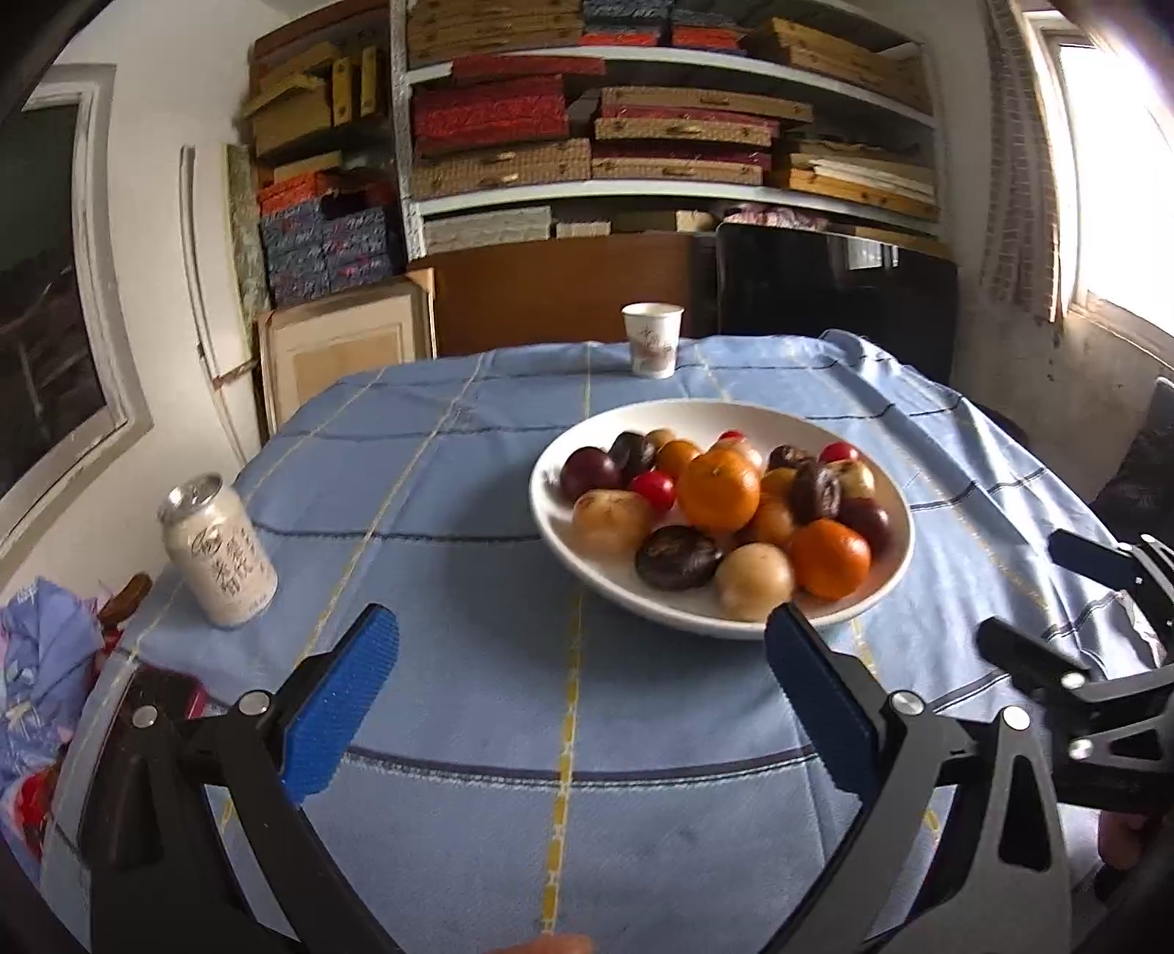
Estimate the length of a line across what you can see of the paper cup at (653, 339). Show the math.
Actual size: about 6.3 cm
Edges: (627, 336), (678, 343)
Size in the image = sqrt((678 - 627)^2 + (343 - 336)^2) = 51 px
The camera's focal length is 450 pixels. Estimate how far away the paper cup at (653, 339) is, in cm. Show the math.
Distance from the camera = focal length * actual size / size in the image = 450 * 6.3 / 51 = 55.6 cm
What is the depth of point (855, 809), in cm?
12.8
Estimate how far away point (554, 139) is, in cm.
101.8
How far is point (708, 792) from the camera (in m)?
0.151
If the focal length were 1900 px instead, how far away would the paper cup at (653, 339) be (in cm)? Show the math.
Distance from the camera = focal length * actual size / size in the image = 1900 * 6.3 / 51 = 234.7 cm
